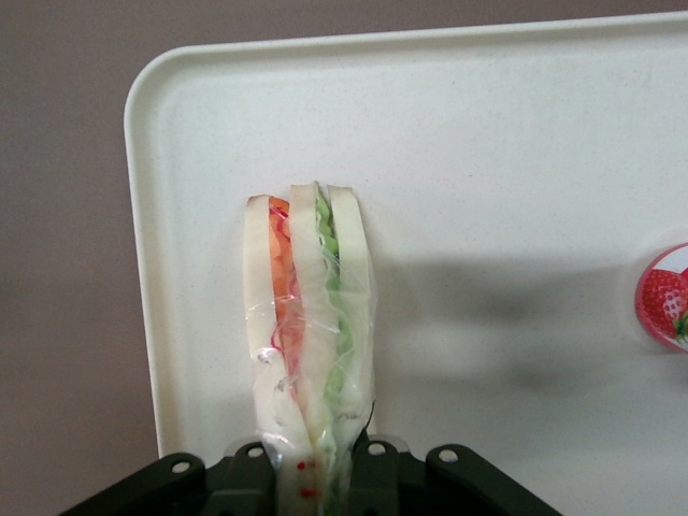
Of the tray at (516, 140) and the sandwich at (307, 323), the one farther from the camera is the tray.
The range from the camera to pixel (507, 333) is 19 cm.
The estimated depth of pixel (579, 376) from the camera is 19 cm.
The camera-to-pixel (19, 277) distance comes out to 22 cm.
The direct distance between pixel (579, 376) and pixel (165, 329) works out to 20 cm.
